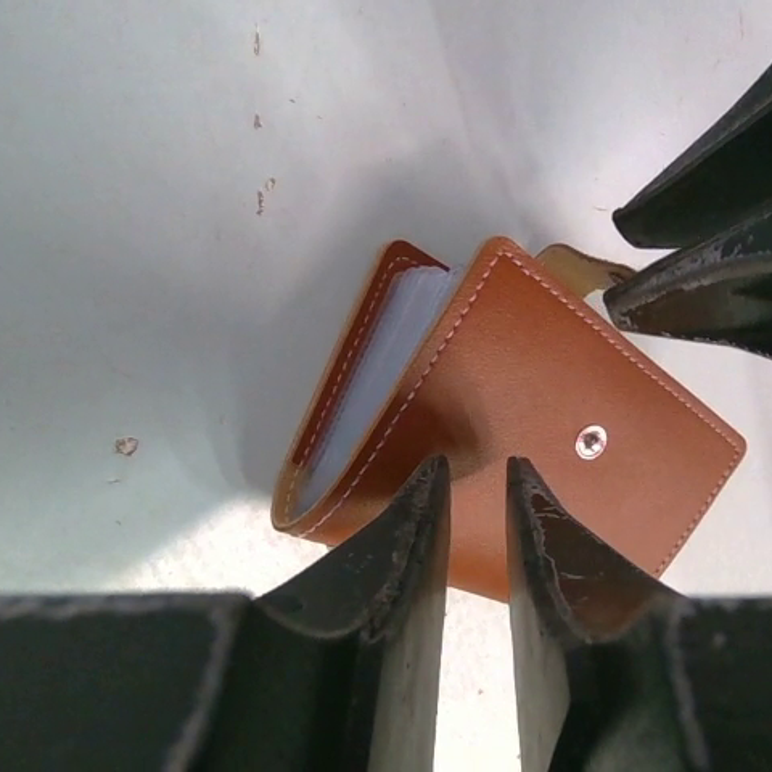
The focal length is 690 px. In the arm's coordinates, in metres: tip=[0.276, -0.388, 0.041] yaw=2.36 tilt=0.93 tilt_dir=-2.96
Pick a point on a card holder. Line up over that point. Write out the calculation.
Card holder: at (481, 373)
Spot straight below the gripper: (463, 466)
Gap right in the image ≈ 0.003 m
Gap up in the image ≈ 0.021 m
Image right, in the arm's axes = (cos(yaw), sin(yaw)) = (cos(2.36), sin(2.36)) = (-0.710, 0.704)
Image up, in the arm's axes = (-sin(yaw), cos(yaw)) = (-0.704, -0.710)
Move = gap right · image right + gap up · image up = 0.003 · (-0.710, 0.704) + 0.021 · (-0.704, -0.710) = (-0.017, -0.013) m
New position = tip + move = (0.276, -0.388) + (-0.017, -0.013) = (0.259, -0.401) m
Length of the move = √((-0.017)² + (-0.013)²) = 0.021 m
Lined up already (within 0.02 m)? 0.021 ≥ 0.02, so no
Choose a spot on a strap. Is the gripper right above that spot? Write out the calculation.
Strap: at (581, 272)
Spot straight below the gripper: (463, 466)
Gap right in the image ≈ 0.045 m
Gap up in the image ≈ 0.043 m
Image right, in the arm's axes = (cos(yaw), sin(yaw)) = (cos(2.36), sin(2.36)) = (-0.710, 0.704)
Image up, in the arm's axes = (-sin(yaw), cos(yaw)) = (-0.704, -0.710)
Move = gap right · image right + gap up · image up = 0.045 · (-0.710, 0.704) + 0.043 · (-0.704, -0.710) = (-0.062, 0.001) m
New position = tip + move = (0.276, -0.388) + (-0.062, 0.001) = (0.214, -0.387) m
Length of the move = √((-0.062)² + 0.001²) = 0.062 m
Lined up (within 0.02 m)? 0.062 ≥ 0.02, so no
